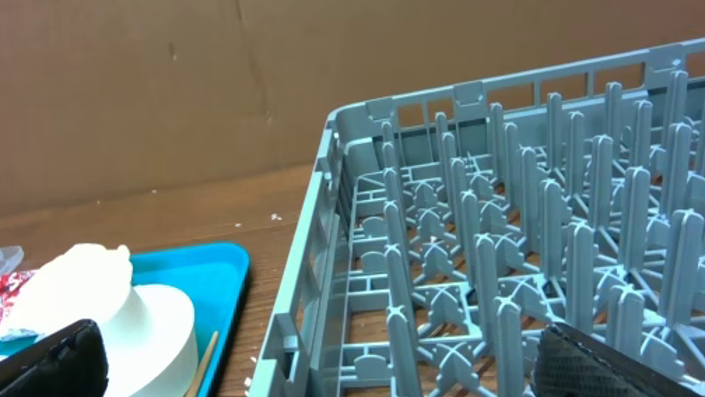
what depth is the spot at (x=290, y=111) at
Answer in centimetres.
about 60 centimetres
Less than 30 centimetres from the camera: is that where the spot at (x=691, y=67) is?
no
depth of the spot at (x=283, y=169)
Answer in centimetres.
about 65 centimetres
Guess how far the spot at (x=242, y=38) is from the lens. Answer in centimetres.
about 56 centimetres
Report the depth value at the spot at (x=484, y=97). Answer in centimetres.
about 49 centimetres
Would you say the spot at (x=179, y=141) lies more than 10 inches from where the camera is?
yes
